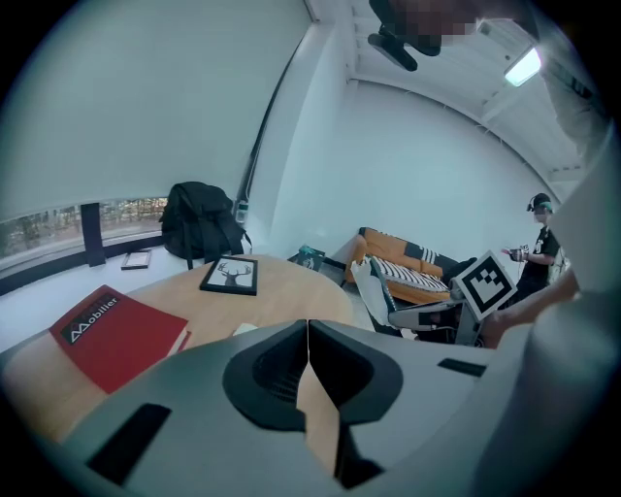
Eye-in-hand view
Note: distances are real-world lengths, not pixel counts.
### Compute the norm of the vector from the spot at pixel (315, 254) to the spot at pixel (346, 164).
123 cm

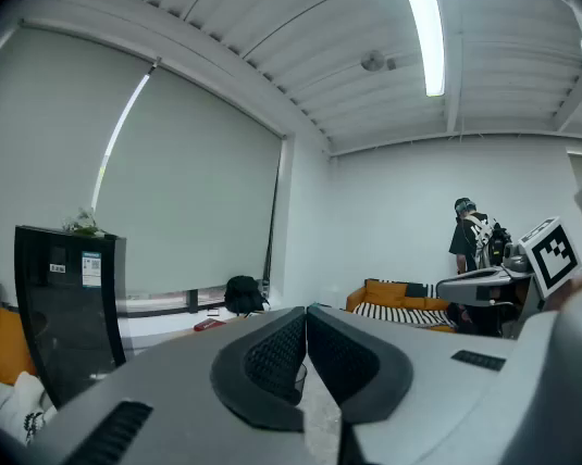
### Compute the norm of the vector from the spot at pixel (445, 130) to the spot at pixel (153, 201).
340 cm

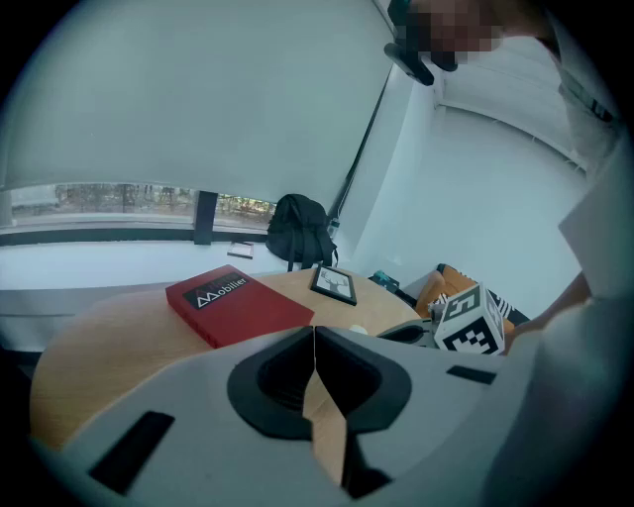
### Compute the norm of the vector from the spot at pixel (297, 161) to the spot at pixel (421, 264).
176 cm

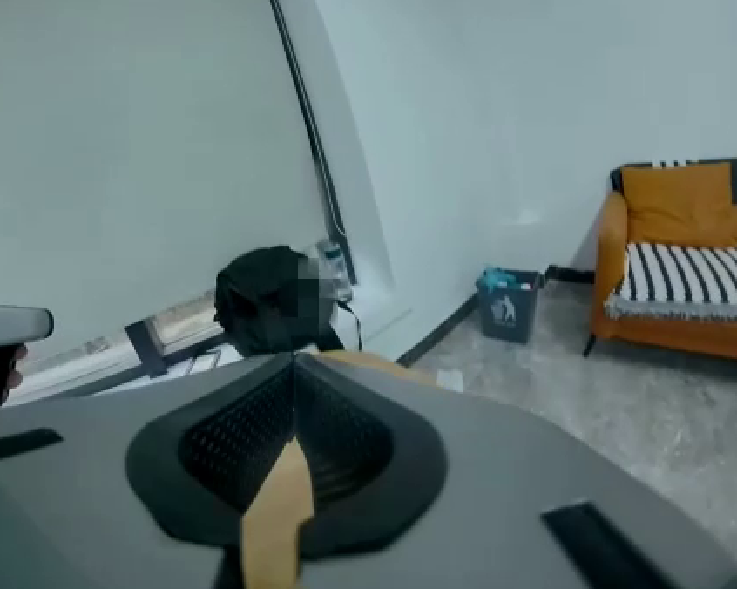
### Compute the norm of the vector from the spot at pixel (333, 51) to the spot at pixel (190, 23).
58 cm

